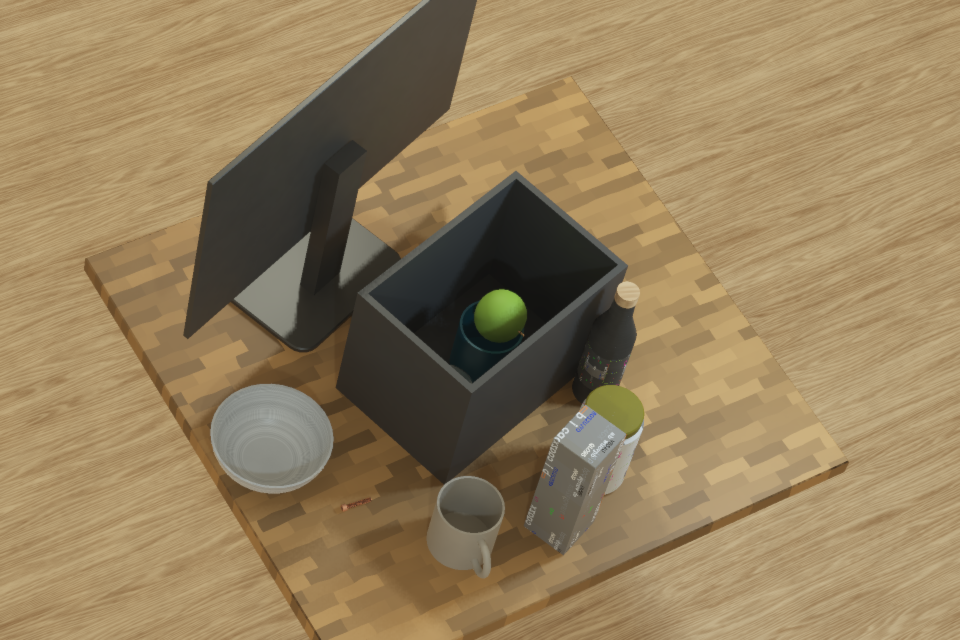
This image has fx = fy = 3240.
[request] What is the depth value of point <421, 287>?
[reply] 4.23 m
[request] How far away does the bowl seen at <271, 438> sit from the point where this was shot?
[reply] 4.20 m
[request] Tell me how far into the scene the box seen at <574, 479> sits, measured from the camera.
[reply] 4.05 m
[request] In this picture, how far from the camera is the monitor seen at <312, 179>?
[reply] 4.13 m
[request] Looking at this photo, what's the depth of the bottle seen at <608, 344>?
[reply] 4.20 m
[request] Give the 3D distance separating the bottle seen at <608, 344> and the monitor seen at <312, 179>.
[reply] 0.44 m
